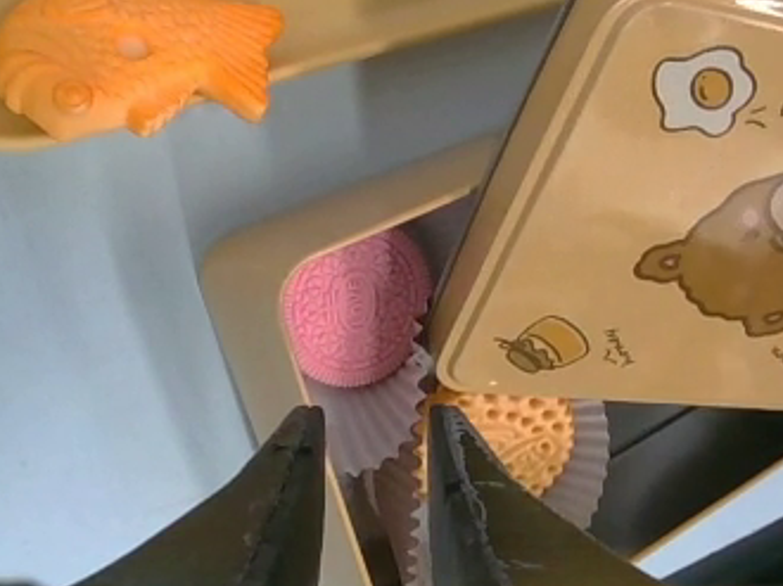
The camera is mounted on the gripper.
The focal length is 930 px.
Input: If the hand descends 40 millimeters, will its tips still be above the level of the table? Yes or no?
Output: Yes
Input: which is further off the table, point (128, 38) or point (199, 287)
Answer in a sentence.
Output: Of point (128, 38) and point (199, 287), point (128, 38) is higher.
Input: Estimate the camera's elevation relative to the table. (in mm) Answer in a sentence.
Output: The camera is 221 millimeters above the table.
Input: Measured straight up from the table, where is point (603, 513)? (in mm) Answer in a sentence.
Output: Relative to the table, the height of point (603, 513) is 29 millimeters.
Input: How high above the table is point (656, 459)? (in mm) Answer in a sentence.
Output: Point (656, 459) is 20 millimeters above the table.
